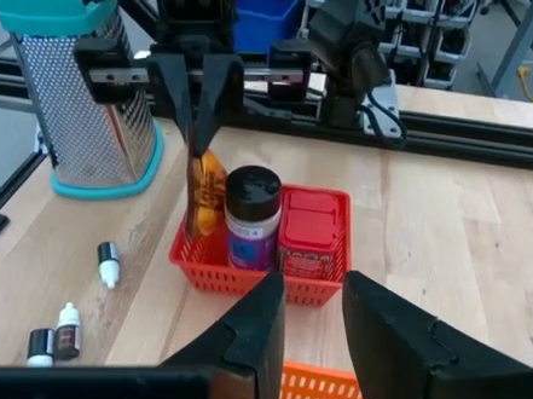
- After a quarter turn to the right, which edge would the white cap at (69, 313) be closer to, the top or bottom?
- top
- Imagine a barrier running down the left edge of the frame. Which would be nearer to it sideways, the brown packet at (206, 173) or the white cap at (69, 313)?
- the white cap
